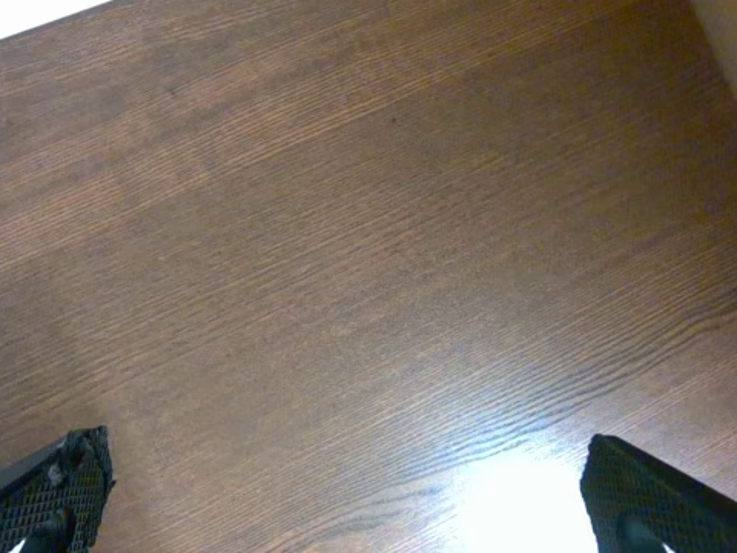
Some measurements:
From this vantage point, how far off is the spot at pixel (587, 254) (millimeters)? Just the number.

399

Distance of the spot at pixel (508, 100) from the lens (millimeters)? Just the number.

394

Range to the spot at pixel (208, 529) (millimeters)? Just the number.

336

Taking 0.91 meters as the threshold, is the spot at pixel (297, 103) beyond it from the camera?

no

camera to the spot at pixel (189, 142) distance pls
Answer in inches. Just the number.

13.7

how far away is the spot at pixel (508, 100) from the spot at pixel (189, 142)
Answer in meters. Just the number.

0.245

